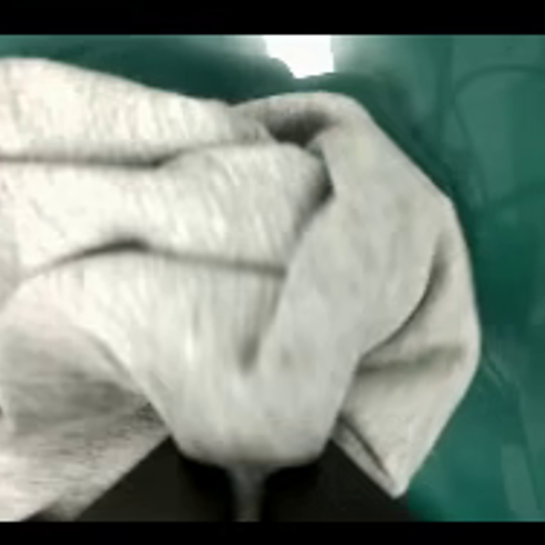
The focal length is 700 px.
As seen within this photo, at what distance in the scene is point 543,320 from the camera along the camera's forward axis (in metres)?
0.178

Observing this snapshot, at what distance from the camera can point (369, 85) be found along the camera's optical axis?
164 millimetres

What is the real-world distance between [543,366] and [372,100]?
0.270ft

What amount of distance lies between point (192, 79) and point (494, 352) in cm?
10.4

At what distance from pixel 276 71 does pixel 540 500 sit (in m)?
0.139

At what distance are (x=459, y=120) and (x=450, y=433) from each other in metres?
0.087

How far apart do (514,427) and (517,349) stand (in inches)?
0.96

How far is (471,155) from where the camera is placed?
165mm

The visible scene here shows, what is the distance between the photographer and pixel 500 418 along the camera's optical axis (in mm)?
191

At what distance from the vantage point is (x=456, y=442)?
19.7 centimetres

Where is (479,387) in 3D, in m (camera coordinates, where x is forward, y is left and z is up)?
(0.189, -0.056, -0.031)

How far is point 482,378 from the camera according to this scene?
187 millimetres

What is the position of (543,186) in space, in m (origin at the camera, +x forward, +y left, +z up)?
(0.166, -0.063, 0.020)

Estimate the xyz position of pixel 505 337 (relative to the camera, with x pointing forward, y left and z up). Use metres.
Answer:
(0.182, -0.060, -0.017)

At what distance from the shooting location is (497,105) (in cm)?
16.1

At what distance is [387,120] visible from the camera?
16.6 cm

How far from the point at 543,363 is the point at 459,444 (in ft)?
0.111

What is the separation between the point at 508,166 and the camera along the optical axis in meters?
0.165
